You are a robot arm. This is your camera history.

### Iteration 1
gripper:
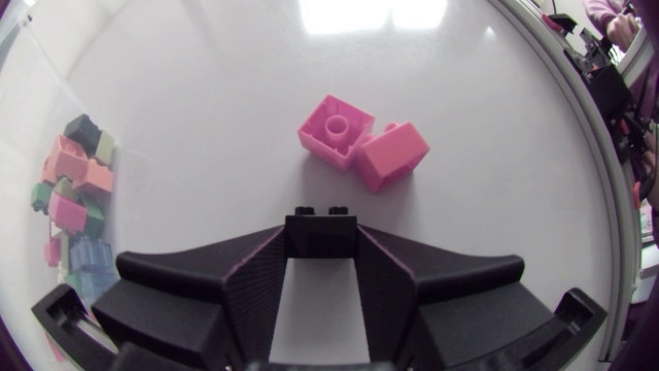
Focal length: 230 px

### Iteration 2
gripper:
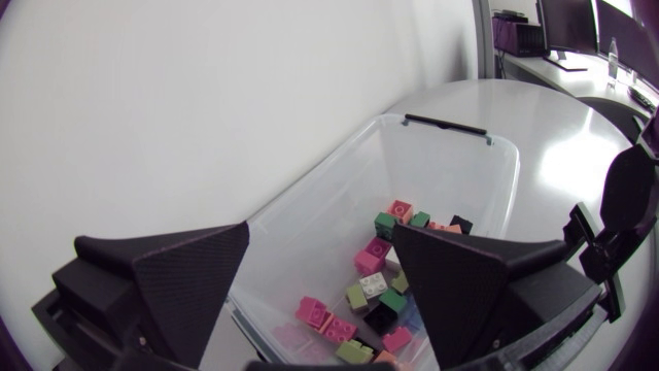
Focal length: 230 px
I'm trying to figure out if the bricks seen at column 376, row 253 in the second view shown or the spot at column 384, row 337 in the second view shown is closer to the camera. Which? The spot at column 384, row 337 in the second view shown.
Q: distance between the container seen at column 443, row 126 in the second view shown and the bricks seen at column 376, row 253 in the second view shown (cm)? 19.3 centimetres.
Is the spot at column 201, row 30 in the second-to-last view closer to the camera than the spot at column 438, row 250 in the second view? No.
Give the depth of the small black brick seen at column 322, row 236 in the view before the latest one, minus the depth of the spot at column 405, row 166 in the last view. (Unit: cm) -21.4 centimetres.
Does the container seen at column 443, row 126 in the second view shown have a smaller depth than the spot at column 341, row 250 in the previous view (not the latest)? No.
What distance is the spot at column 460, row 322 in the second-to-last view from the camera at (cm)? 3.1 centimetres.
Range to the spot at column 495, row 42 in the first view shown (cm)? 18.3 centimetres.
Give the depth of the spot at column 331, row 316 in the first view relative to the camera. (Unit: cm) 11.1 centimetres.
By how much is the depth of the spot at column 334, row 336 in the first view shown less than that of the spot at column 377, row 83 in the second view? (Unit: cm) 53.3 centimetres.
